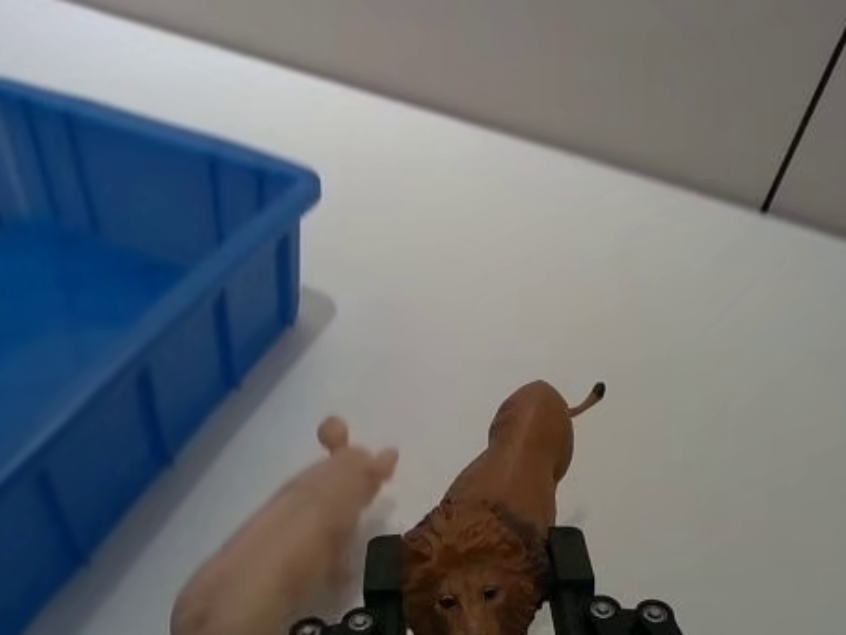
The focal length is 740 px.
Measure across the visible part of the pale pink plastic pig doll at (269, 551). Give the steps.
Actual span: about 3.0 cm
Endpoints: (239, 530), (321, 587)
Apparent span = sqrt((321 - 239)^2 + (587 - 530)^2) = 100 px
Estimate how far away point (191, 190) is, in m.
0.33
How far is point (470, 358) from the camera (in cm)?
34.8
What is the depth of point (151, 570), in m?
0.25
